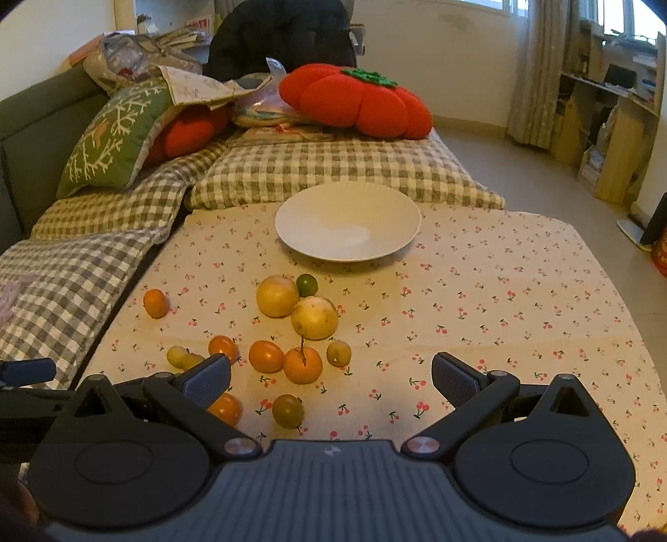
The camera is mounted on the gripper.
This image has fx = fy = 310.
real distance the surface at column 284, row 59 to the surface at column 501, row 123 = 1926 mm
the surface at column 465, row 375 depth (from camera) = 95 mm
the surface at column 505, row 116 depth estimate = 1966 mm
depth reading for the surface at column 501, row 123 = 2019 mm
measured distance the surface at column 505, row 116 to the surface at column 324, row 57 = 1848 mm
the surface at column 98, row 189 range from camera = 585 mm
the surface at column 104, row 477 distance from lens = 38 mm
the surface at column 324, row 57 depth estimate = 938 mm
